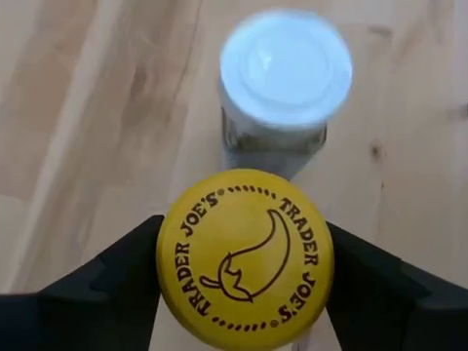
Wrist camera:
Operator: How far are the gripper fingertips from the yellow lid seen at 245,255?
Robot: 2.9cm
